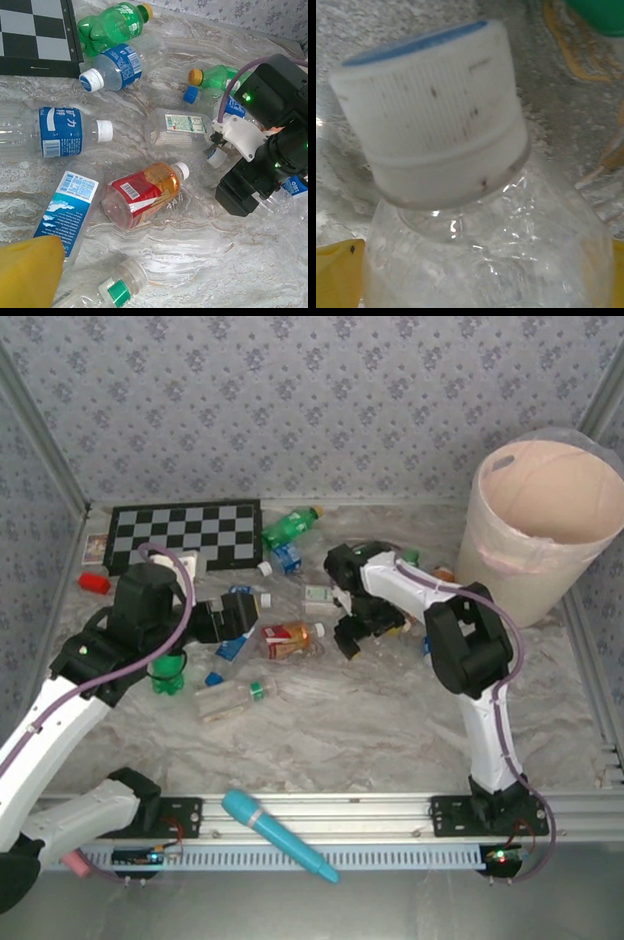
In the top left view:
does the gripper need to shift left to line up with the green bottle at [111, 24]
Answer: yes
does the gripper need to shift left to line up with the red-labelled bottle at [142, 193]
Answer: yes
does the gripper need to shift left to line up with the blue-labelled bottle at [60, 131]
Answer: yes
